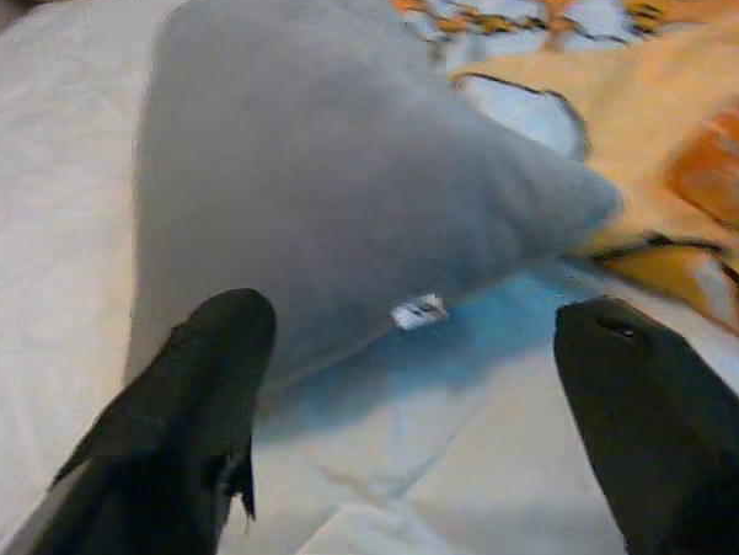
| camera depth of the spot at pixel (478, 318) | 12.6 inches |
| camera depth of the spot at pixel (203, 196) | 10.0 inches |
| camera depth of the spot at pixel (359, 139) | 9.0 inches |
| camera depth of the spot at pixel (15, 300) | 16.7 inches |
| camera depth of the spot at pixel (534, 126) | 14.4 inches |
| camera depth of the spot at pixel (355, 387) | 12.1 inches |
